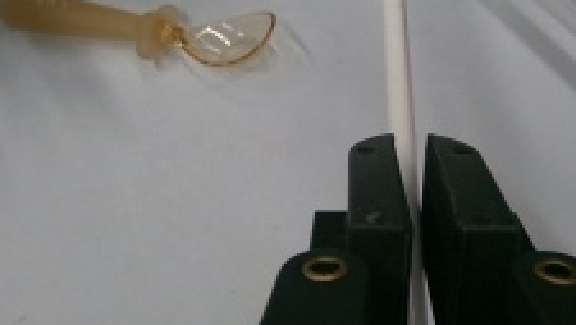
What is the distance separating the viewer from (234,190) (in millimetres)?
198

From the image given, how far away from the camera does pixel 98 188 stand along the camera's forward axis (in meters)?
0.21

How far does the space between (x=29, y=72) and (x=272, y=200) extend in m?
0.13

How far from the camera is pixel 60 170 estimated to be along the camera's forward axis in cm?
21.8

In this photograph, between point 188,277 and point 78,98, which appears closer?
point 188,277

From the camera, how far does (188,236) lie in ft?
0.64

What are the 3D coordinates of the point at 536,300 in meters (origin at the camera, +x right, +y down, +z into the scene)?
(0.028, 0.016, 0.061)

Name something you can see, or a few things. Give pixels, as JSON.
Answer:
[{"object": "white stick", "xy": [392, 21]}]

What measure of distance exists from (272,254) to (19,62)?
0.15 meters

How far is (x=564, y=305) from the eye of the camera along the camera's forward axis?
60 millimetres

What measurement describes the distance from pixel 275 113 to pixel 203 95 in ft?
0.10

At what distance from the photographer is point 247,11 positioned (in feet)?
0.77

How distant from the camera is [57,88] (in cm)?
23.8

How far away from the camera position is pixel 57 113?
231 millimetres

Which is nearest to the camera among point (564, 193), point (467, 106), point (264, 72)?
point (564, 193)

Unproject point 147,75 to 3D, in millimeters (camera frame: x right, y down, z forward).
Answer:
(-56, -35, 231)

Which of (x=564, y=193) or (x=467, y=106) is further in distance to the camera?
(x=467, y=106)
